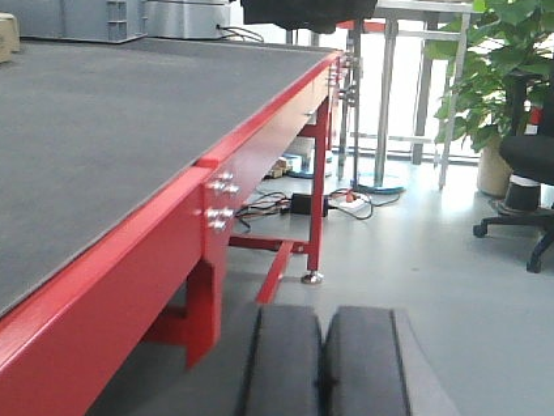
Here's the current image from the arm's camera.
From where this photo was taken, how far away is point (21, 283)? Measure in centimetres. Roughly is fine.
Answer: 46 centimetres
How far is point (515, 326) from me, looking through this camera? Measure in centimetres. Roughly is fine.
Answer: 204 centimetres
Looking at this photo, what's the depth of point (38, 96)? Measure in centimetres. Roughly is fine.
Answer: 101 centimetres
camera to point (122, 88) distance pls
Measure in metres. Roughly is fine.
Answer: 1.01 metres
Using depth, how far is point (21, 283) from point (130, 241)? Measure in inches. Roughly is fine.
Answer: 5 inches
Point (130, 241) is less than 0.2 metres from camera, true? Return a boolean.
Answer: False
